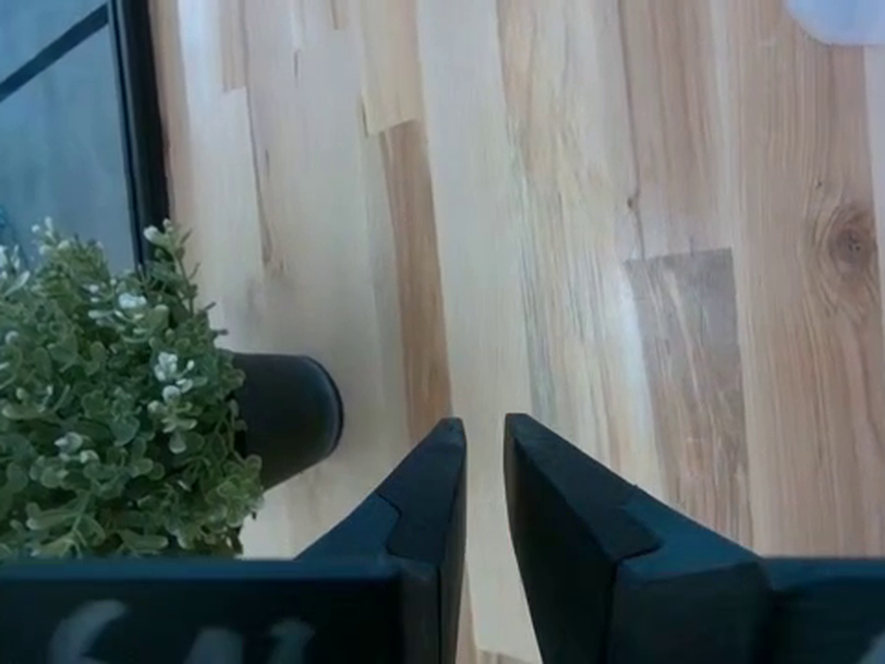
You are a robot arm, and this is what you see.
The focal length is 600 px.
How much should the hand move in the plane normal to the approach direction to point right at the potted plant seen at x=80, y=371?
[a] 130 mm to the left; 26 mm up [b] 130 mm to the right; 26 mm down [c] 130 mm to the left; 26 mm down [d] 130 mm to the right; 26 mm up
c
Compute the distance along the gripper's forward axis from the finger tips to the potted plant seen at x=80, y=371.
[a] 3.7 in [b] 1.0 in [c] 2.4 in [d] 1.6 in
a
